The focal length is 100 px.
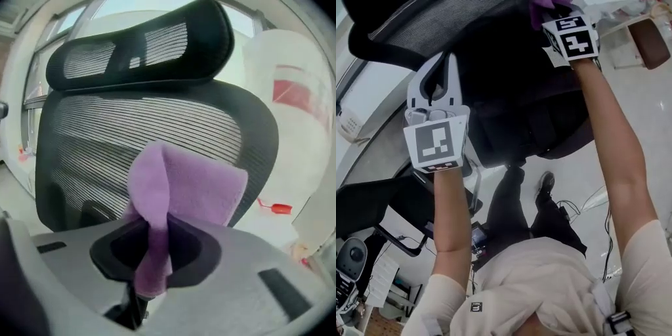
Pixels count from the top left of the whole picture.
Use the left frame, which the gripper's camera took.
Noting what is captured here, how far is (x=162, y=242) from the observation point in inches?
3.66

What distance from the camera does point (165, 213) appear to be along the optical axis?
96 mm

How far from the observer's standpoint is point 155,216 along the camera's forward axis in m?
0.094

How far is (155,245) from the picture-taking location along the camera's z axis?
9.3 cm

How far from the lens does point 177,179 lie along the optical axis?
4.25 inches

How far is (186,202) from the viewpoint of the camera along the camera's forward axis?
105 mm

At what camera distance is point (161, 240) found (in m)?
0.093

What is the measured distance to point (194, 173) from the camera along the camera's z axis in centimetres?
10.7
